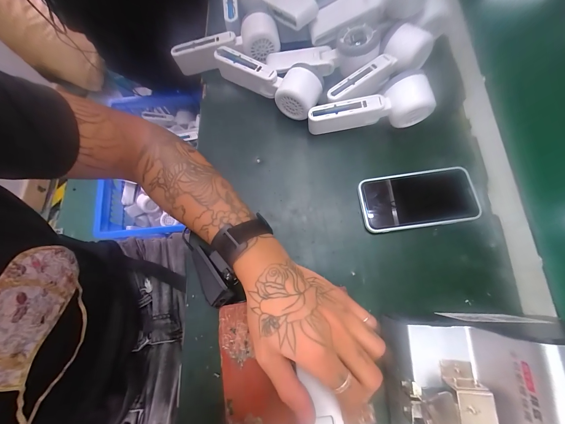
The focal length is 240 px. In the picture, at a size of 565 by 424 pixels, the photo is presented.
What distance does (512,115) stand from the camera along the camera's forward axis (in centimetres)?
39.4

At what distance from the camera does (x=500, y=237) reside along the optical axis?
0.307 metres

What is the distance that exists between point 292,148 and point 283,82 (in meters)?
0.089

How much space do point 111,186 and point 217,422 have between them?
0.698 meters

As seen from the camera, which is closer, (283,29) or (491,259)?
(491,259)

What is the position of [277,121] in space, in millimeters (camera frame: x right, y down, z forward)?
(-8, -138, 376)

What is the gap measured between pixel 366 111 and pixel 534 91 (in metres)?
0.281

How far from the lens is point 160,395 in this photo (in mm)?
382

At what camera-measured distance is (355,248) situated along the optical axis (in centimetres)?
32.2

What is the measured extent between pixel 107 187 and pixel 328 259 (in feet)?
2.296

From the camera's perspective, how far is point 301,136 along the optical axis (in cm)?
37.0

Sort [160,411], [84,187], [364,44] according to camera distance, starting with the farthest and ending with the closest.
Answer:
[84,187] → [160,411] → [364,44]

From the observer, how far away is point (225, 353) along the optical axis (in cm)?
25.7

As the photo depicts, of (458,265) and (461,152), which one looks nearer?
(458,265)

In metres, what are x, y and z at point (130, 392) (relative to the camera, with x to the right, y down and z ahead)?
(-0.221, 0.262, 0.356)

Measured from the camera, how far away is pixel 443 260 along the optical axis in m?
0.312

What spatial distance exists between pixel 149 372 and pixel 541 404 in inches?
17.87

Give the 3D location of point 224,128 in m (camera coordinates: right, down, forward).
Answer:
(-0.092, -0.132, 0.386)

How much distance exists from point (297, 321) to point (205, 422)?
0.184 m

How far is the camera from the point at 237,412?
242mm

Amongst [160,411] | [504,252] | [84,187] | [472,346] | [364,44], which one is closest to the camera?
[472,346]

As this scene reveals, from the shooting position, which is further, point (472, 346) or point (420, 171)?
point (420, 171)

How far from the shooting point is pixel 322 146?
0.368 m
